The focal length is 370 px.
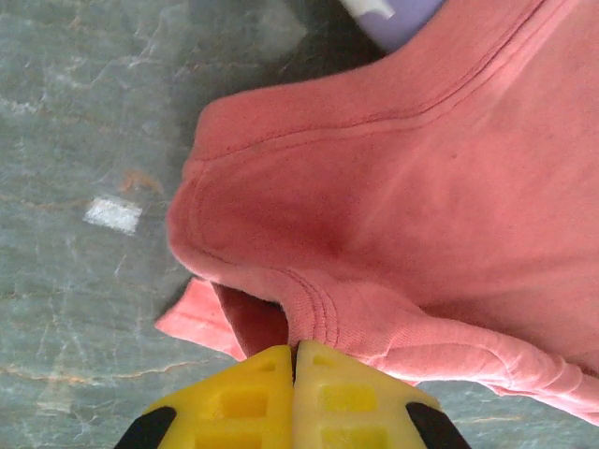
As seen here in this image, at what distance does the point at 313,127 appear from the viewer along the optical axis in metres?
0.169

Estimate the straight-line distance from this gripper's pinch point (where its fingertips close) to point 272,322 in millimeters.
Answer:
49

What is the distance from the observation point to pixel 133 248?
0.643ft

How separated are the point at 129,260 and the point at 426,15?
0.583 ft

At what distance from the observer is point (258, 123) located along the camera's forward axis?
165 mm

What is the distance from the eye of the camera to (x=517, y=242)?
0.236 meters

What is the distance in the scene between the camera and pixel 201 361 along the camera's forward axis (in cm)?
24.6

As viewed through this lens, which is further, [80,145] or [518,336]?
[518,336]

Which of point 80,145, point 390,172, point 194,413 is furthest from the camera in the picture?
point 390,172

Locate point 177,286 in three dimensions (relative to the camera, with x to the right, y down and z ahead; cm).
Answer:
(-6.8, 3.6, 21.3)

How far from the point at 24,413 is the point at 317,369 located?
268 mm

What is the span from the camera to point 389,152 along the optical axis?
0.182 m

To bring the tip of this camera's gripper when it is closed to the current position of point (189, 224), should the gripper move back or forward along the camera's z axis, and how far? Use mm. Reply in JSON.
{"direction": "forward", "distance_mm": 79}

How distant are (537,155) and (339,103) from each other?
12.4cm

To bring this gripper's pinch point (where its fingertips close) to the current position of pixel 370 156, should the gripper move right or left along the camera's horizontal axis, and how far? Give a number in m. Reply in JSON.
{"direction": "right", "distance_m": 0.036}

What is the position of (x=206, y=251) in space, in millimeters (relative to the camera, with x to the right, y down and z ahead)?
(-41, 12, 170)

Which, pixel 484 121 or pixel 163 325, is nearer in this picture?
pixel 484 121

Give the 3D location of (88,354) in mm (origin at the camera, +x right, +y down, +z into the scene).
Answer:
(-128, 80, 227)

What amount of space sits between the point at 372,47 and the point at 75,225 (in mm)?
168

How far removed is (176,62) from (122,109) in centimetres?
3.2

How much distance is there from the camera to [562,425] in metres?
0.377

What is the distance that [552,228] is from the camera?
0.771 ft

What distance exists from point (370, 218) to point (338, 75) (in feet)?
0.259

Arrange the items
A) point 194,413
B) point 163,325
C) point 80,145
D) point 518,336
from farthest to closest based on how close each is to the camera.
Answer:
point 518,336 → point 163,325 → point 80,145 → point 194,413

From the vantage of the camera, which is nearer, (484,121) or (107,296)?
(484,121)

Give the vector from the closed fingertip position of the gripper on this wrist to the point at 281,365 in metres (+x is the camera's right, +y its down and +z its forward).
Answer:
(-0.004, -0.005, -0.016)

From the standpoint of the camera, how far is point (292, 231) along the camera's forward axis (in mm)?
195
